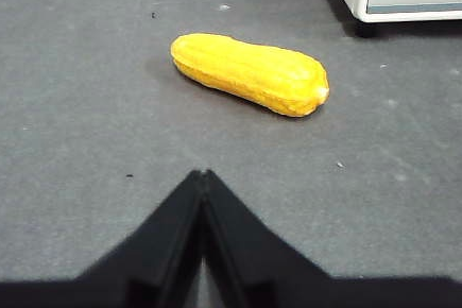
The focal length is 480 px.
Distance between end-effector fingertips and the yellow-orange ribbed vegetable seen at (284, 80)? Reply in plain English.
The gap is 215 millimeters.
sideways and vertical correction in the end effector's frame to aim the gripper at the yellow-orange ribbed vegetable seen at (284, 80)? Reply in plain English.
You'd move 55 millimeters right and 38 millimeters down.
